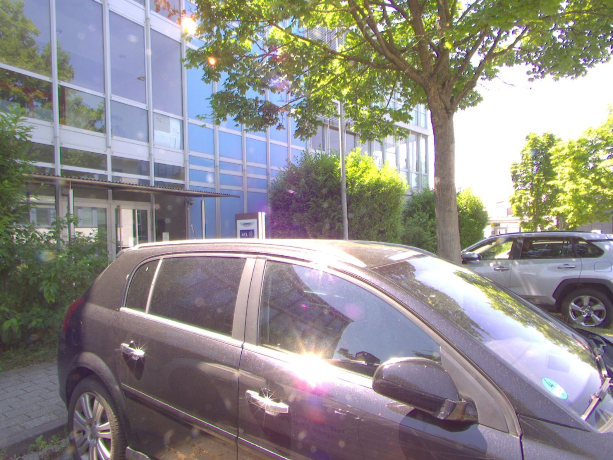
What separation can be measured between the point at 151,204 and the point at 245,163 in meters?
3.98

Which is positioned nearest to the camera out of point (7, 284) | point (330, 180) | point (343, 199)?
point (7, 284)

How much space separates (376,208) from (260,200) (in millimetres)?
4462

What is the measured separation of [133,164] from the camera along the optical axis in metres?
10.9

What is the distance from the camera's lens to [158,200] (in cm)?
1221

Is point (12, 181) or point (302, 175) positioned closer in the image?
point (12, 181)

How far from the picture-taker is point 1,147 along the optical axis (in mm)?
4566

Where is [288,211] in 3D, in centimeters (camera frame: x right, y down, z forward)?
(-55, -53, 1158)

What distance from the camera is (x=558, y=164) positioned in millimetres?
23070

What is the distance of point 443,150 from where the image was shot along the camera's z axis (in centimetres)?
522

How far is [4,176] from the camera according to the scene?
4.51m

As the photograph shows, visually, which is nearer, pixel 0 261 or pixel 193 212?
pixel 0 261

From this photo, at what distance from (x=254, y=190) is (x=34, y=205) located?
8922 mm

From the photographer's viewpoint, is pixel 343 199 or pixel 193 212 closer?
pixel 343 199

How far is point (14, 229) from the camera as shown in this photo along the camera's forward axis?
198 inches

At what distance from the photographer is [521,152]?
26.5 metres

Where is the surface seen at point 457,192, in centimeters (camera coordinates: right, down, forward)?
(205, -49, 524)

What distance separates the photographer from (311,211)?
35.7 feet

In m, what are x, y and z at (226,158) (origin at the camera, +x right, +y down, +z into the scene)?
(-2.71, -2.30, 12.75)

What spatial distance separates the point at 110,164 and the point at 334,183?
596 cm

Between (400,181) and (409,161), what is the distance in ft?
33.8

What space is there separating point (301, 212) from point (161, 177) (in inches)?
189

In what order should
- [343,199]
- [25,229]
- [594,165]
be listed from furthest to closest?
[594,165] > [343,199] > [25,229]
